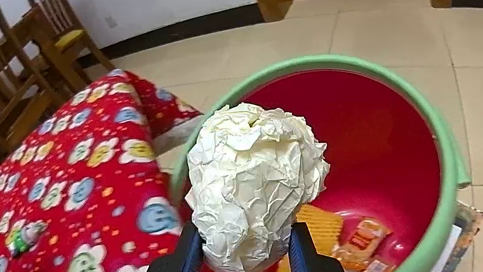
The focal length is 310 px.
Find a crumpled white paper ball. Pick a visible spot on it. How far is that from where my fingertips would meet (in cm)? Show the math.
Where the fingertips would meet: pixel (251, 236), depth ~ 12.9 cm
Crumpled white paper ball: pixel (256, 178), depth ~ 10.1 cm
Forward = object depth - fingertip depth = 10.1 - 12.9 = -2.8 cm
Right of the fingertips ~ 0.1 cm
Down from the fingertips ~ -2.7 cm
Total distance = sqrt(forward**2 + right**2 + down**2) = sqrt((-2.8)**2 + 0.1**2 + (-2.7)**2) = 3.9 cm
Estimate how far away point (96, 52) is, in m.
1.66
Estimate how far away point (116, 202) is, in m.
0.23
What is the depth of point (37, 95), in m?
1.17
